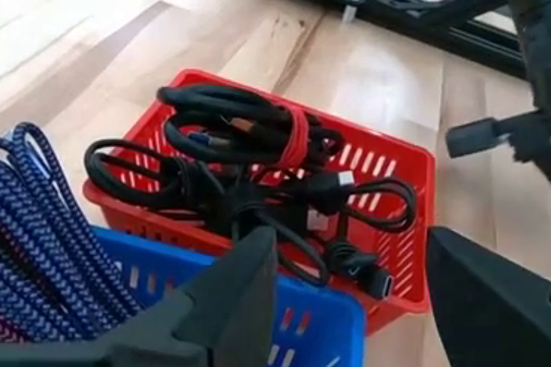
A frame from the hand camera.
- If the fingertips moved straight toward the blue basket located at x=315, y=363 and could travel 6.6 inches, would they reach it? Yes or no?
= yes
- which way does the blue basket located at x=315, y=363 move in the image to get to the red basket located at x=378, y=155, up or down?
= up
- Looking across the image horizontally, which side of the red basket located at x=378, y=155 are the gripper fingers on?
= left
